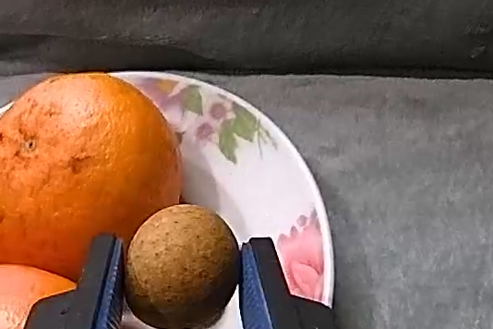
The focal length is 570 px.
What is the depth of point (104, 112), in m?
0.17
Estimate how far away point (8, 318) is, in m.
0.13
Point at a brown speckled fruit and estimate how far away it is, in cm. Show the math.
Location: (184, 252)
Opposite edges: (182, 205), (182, 328)
Apparent size = 328 − 205 = 123 px
True size ≈ 2.6 cm
Distance from the camera = focal length × true size / apparent size = 570 × 2.6 / 123 = 12.0 cm
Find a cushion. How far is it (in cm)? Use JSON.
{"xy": [472, 219], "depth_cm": 17.1}
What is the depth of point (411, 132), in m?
0.20
